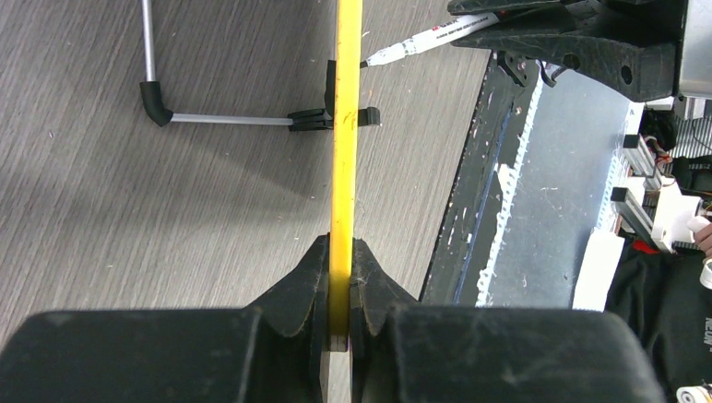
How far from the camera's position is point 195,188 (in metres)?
0.252

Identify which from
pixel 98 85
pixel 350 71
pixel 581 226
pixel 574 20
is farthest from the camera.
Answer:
pixel 581 226

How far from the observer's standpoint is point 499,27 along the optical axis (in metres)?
0.213

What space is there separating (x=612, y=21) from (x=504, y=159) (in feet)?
1.125

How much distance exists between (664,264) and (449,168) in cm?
92.4

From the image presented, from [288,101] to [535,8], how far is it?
0.551 feet

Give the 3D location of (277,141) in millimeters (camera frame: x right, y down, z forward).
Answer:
(-58, -44, 288)

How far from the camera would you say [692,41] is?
0.106 metres

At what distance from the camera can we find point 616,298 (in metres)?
0.970

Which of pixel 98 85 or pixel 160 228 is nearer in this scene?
pixel 98 85

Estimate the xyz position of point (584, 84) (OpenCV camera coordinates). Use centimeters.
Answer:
(37.1, -19.1, 65.2)

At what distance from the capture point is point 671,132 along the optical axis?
3484mm

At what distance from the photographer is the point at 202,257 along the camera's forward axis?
0.261m

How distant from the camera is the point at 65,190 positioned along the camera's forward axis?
0.675 feet

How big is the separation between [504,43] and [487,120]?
272 mm

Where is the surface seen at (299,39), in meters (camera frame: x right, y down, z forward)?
(-0.042, -0.119, 0.291)

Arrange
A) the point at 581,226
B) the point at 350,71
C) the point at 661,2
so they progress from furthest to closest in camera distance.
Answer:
the point at 581,226 → the point at 661,2 → the point at 350,71

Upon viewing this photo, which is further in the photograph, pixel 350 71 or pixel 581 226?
pixel 581 226

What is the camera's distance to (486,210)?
0.490 metres

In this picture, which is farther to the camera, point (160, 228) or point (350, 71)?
point (160, 228)

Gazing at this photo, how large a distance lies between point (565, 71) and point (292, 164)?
50.0 cm

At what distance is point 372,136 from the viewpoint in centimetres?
35.2

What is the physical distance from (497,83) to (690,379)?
936 mm
